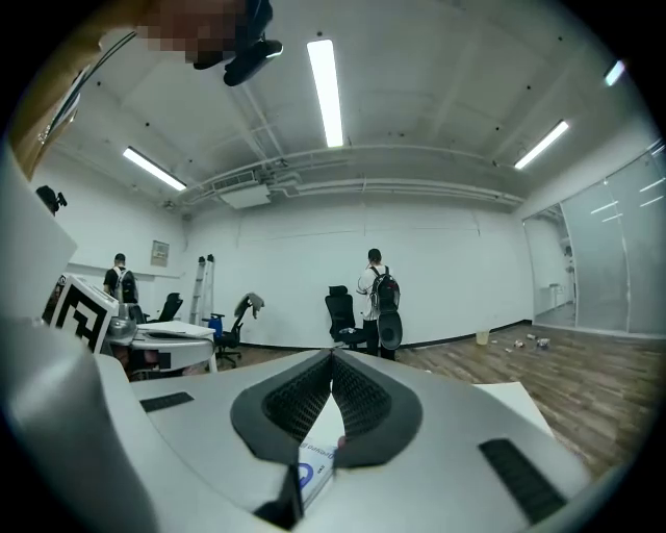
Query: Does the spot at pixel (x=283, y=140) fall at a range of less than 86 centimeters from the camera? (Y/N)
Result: N
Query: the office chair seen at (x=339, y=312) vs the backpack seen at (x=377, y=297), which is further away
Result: office chair
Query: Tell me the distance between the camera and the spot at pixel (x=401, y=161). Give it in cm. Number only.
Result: 243
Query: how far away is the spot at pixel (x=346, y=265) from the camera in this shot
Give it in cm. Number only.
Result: 261
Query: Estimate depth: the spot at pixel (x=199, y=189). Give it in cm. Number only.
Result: 242
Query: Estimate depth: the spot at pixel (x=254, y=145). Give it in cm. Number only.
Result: 179
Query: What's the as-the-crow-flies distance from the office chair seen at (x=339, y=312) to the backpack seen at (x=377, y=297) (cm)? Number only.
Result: 74
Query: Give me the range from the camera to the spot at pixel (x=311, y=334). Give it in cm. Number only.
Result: 251
